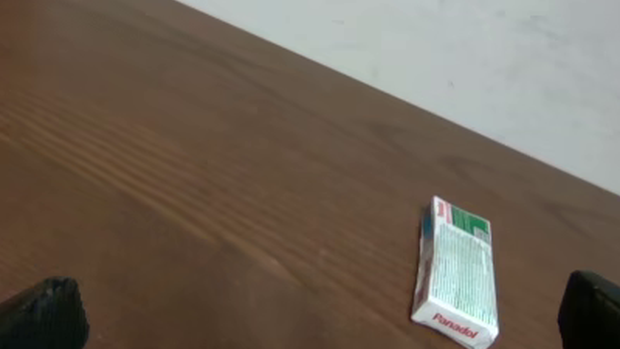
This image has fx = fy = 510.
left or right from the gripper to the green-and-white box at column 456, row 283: right
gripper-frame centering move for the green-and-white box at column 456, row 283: right 9.6 centimetres and down 16.7 centimetres
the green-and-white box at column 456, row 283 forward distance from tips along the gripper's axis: 17.9 centimetres
